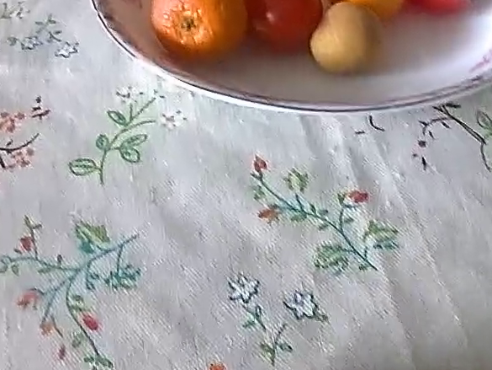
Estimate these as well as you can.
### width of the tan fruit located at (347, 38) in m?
0.02

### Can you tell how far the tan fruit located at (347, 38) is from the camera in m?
0.20

